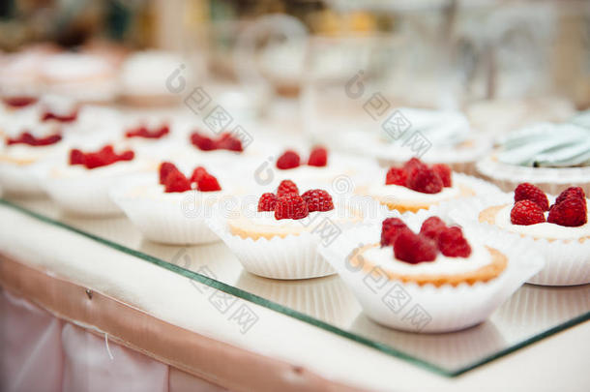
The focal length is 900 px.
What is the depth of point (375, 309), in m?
0.42
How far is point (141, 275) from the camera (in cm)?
50.3
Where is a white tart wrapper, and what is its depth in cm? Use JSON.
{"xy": [428, 296], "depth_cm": 40.0}
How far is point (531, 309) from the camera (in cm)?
43.4
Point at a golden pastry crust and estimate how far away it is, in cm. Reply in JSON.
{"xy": [438, 279], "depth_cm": 40.7}
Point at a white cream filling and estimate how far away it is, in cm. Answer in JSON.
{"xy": [430, 266], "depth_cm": 41.6}
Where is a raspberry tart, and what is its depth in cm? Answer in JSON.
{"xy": [428, 272], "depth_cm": 41.2}
